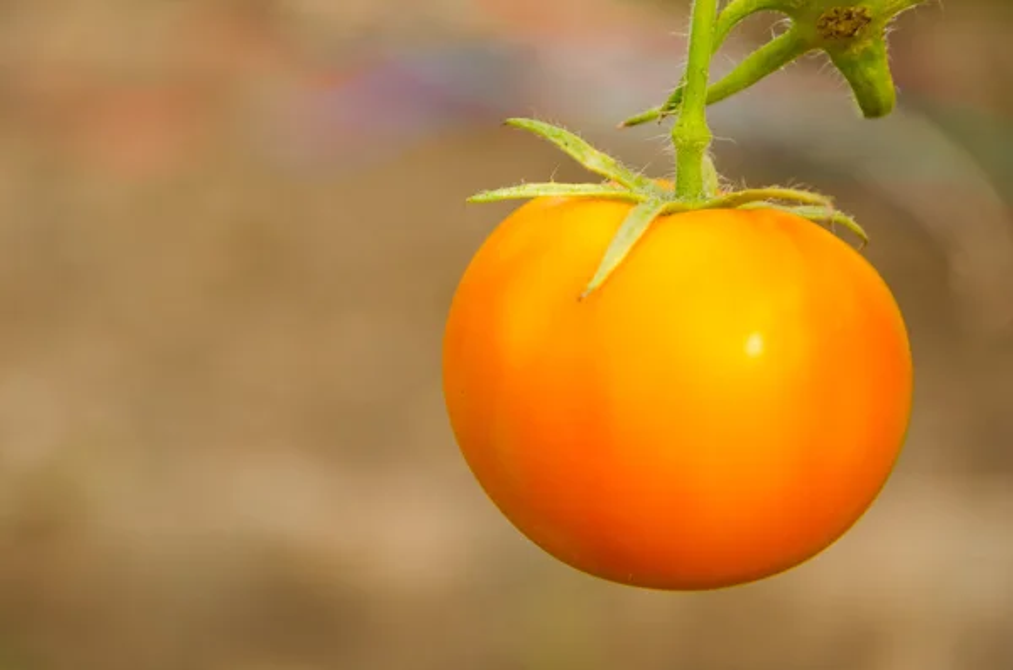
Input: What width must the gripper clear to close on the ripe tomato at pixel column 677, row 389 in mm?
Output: 59
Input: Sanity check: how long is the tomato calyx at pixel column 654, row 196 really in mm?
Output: 53
